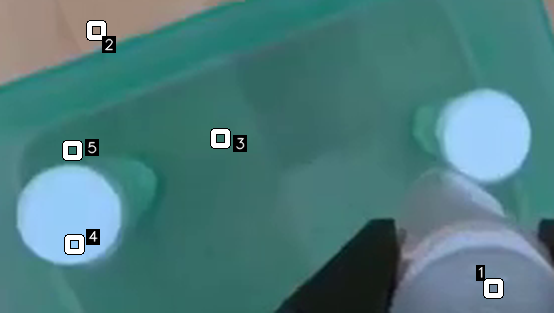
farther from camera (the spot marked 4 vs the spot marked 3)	the spot marked 3
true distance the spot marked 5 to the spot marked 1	19.4 centimetres
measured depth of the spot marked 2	24.3 centimetres
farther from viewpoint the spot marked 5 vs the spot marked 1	the spot marked 5
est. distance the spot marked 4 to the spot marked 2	9.2 centimetres
